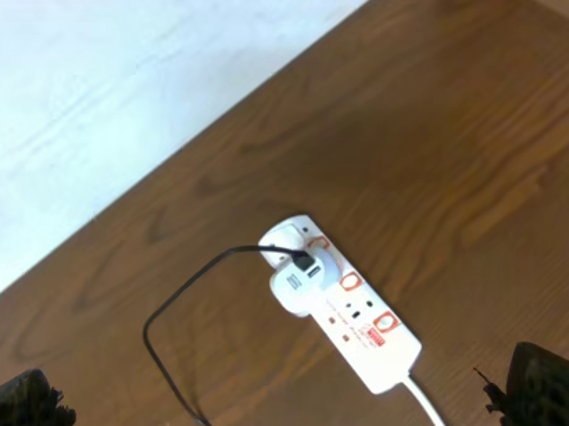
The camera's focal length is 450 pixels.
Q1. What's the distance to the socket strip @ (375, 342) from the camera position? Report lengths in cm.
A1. Somewhere near 43 cm.

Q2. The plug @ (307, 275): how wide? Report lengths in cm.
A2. Best guess: 5 cm.

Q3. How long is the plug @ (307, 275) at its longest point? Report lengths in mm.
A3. My estimate is 68 mm.

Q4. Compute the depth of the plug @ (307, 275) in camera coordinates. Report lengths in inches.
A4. Around 18 in.

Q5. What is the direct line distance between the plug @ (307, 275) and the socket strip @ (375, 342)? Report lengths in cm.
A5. Estimated: 9 cm.

